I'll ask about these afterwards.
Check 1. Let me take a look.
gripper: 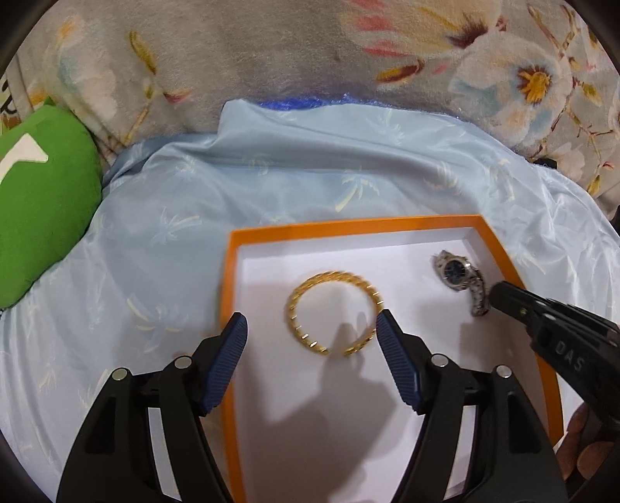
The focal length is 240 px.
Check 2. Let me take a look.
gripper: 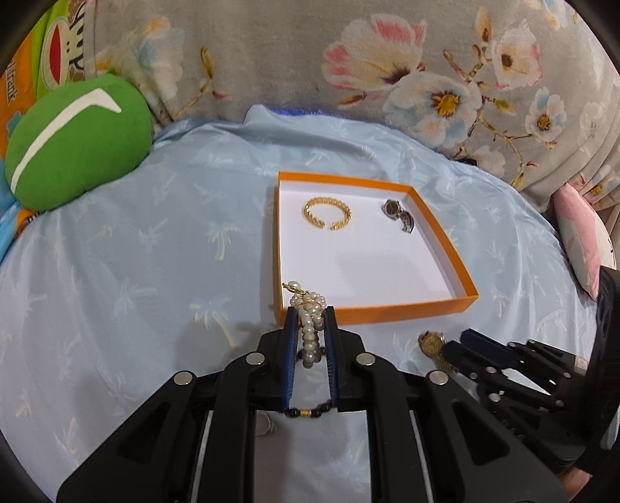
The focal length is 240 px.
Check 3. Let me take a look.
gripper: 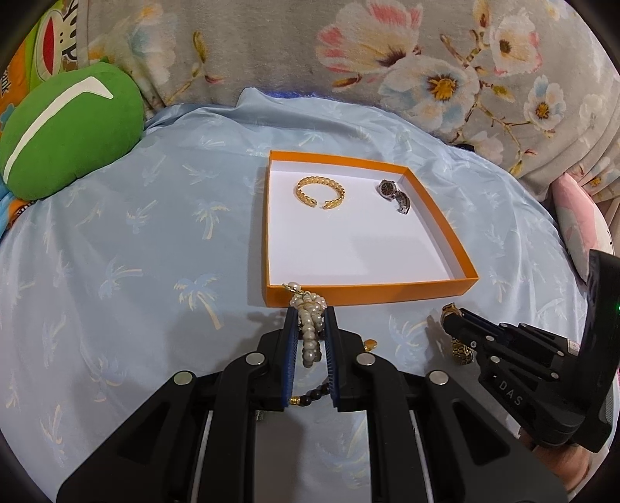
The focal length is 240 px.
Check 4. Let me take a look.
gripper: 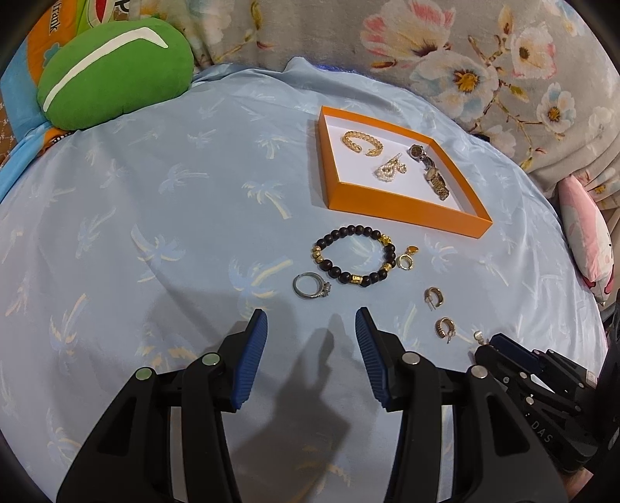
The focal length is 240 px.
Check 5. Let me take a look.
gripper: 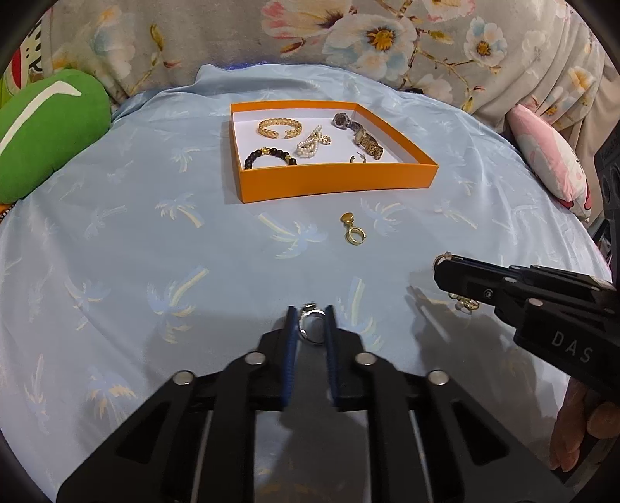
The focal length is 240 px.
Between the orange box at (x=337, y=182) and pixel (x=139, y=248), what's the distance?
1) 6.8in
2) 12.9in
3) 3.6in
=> 1
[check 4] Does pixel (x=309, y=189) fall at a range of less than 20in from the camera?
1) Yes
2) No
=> 1
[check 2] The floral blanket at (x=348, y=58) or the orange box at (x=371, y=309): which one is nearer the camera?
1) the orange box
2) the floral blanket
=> 1
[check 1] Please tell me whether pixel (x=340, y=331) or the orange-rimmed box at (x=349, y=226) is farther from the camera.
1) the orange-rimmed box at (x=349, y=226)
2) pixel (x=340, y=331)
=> 1
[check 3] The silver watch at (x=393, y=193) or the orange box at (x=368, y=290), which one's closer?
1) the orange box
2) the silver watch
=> 1
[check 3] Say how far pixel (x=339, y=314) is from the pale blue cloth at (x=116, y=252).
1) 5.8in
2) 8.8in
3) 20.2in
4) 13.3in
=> 2
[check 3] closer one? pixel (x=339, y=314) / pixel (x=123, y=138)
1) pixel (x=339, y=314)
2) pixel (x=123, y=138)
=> 1
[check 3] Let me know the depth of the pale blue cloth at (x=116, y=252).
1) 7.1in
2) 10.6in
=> 1
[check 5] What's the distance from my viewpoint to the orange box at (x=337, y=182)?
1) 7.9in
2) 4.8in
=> 1
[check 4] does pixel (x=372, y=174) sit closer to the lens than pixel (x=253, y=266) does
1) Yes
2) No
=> 2
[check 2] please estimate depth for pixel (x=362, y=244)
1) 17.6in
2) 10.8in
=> 2
